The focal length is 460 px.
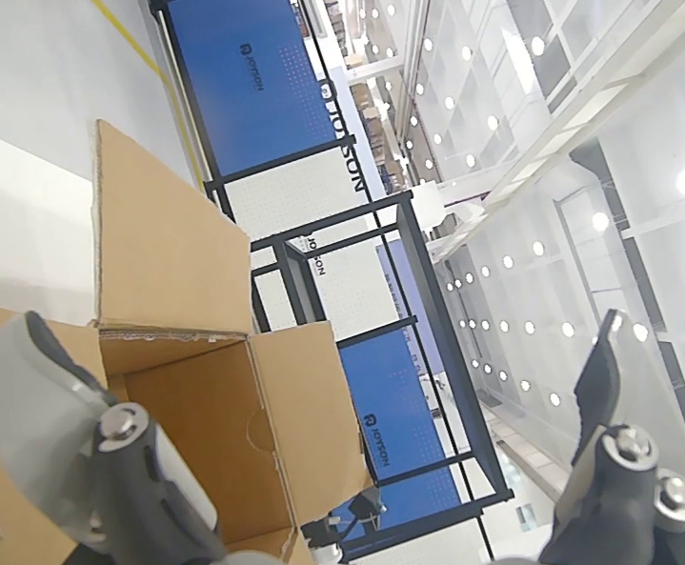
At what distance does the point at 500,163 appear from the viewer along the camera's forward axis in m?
5.973

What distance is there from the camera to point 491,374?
6716 millimetres

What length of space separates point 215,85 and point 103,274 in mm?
3906

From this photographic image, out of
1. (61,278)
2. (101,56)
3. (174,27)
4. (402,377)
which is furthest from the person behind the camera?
(174,27)

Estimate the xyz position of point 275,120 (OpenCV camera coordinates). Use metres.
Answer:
(-0.522, -1.275, 3.671)

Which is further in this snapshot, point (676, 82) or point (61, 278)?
point (676, 82)

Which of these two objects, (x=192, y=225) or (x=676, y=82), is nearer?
(x=192, y=225)

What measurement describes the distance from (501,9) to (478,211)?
2521 millimetres

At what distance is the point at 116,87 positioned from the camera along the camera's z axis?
103.01 inches

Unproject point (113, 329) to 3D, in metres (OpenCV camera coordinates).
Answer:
(-0.131, 0.027, 0.270)

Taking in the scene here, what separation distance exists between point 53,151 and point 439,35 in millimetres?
5143

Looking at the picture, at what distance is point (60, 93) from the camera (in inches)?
77.89

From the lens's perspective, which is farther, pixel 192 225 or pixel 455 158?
pixel 455 158

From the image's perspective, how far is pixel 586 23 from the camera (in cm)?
447.6

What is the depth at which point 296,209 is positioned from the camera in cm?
357.6

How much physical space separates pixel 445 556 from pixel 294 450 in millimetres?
3486

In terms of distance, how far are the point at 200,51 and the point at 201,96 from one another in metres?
0.371

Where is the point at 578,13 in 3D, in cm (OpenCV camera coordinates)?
(244.4, -279.9, 450.7)

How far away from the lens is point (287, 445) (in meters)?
0.540

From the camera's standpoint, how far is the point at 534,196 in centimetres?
623.5

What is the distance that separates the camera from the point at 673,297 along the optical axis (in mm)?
4628

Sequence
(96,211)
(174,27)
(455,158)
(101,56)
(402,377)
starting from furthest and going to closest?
(455,158) > (174,27) > (402,377) > (101,56) > (96,211)

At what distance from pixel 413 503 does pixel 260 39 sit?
3.728 metres
